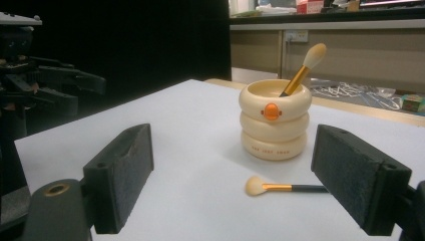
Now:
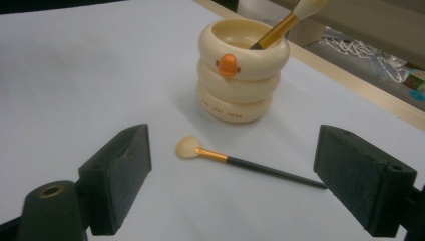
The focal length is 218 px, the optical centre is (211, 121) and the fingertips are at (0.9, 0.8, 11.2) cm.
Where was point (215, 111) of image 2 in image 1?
[265, 153]
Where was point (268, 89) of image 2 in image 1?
[303, 125]
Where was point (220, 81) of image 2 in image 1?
[264, 126]
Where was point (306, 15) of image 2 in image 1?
[313, 65]
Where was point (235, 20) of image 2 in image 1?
[259, 82]
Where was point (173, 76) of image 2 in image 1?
[215, 137]
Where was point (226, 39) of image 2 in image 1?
[260, 95]
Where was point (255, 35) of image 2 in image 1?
[276, 89]
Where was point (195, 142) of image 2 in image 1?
[259, 180]
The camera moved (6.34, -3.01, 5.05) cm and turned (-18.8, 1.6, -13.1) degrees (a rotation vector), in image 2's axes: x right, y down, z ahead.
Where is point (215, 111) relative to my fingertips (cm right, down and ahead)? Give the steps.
Match in image 1: (265, 153)
Lens distortion: small
With the camera's turn undone = (265, 153) rotated by (18.8, -1.6, 13.1) degrees = (258, 92)
Shift in x = 258 - 215 = 43 px
Pixels from centre = 258 - 211 = 47 px
Depth = (focal length * move right - pixels from centre * move ahead) / shift = (218 * 6.34 - 47 * 5.05) / 43 = (1382.12 - 237.35) / 43 = 1144.77 / 43 = 26.6 cm
Right of the camera = (x - centre x) * depth / focal length = (215 - 211) * 26.6 / 218 = 0.5 cm
Down from the camera = (y - centre y) * depth / focal length = (111 - 121) * 26.6 / 218 = -1.2 cm
From the fingertips = (right, down, depth) - fingertips = (0.5, -1.2, 26.6) - (0.9, 0.8, 11.2) = (-0.4, -2.0, 15.4) cm
Between the fingers? no
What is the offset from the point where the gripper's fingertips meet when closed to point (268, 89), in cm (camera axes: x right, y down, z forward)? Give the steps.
Match in image 1: (303, 125)
Lens distortion: small
With the camera's turn undone = (303, 125) rotated by (18.8, -1.6, 13.1) degrees = (304, 73)
Shift in x = 304 - 268 = 36 px
Pixels from centre = 304 - 211 = 93 px
Depth = (focal length * move right - pixels from centre * move ahead) / shift = (218 * 6.34 - 93 * 5.05) / 36 = (1382.12 - 469.65) / 36 = 912.47 / 36 = 25.3 cm
Right of the camera = (x - centre x) * depth / focal length = (268 - 211) * 25.3 / 218 = 6.6 cm
Down from the camera = (y - centre y) * depth / focal length = (89 - 121) * 25.3 / 218 = -3.7 cm
From the fingertips = (right, down, depth) - fingertips = (6.6, -3.7, 25.3) - (0.9, 0.8, 11.2) = (5.7, -4.5, 14.1) cm
Between the fingers? no
